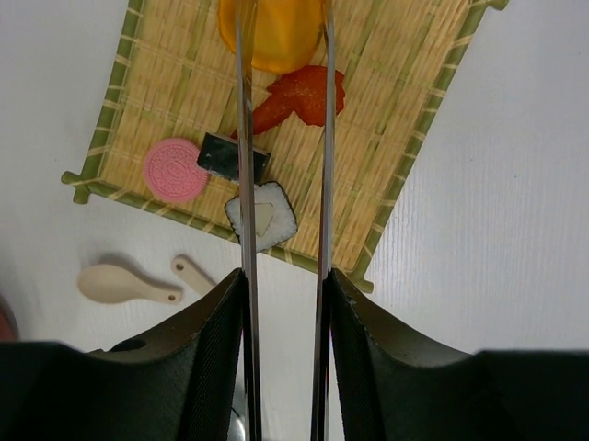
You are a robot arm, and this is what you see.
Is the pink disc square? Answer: No, the pink disc is round.
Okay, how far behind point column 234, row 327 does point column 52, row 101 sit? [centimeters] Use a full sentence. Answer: The difference in camera distance, point column 52, row 101 minus point column 234, row 327, is 14.4 centimetres.
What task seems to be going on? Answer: Picking up or arranging toy food
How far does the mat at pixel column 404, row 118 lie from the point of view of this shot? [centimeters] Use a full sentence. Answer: The scene depth at the mat at pixel column 404, row 118 is 24.6 centimetres.
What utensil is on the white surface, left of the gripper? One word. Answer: Spoon
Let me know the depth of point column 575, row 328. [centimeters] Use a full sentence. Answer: The camera sees point column 575, row 328 at a depth of 29.2 centimetres.
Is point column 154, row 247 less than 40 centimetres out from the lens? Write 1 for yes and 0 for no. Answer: 1
